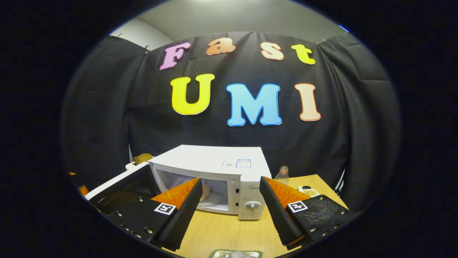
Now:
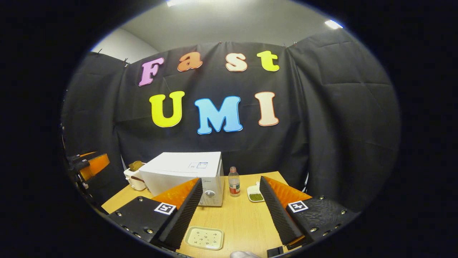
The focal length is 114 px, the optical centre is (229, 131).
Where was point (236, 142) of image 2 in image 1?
[272, 138]
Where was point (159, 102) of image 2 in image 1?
[183, 86]
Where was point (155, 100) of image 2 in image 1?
[178, 83]
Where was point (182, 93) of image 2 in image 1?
[212, 76]
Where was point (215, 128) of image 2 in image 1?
[249, 120]
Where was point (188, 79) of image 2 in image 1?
[219, 62]
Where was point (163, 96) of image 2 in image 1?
[188, 79]
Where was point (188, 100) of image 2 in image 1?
[218, 85]
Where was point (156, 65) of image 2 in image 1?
[181, 49]
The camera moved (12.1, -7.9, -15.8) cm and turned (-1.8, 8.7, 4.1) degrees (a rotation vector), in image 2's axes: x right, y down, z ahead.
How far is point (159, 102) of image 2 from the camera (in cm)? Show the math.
Same point in image 1: (183, 86)
Lens distortion: too large to triangulate
Estimated depth ≈ 77.9 cm
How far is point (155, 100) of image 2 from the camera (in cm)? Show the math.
Same point in image 1: (178, 83)
Lens distortion: too large to triangulate
Estimated depth ≈ 77.2 cm
